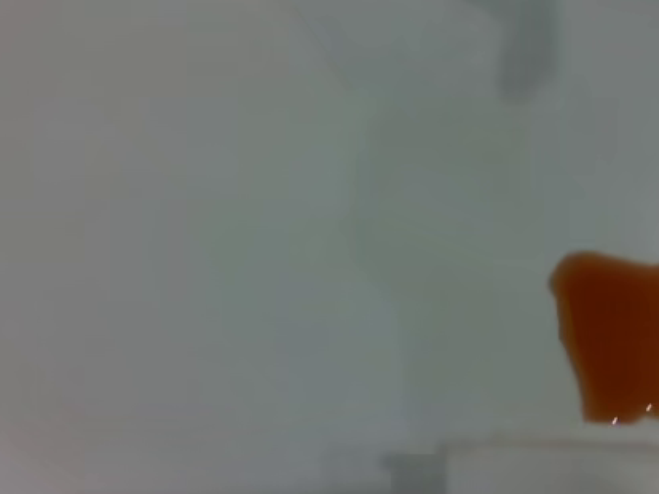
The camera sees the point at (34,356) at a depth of 23.5 cm.
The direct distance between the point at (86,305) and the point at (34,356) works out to 1.7 cm.
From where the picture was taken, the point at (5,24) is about 27.3 cm away.
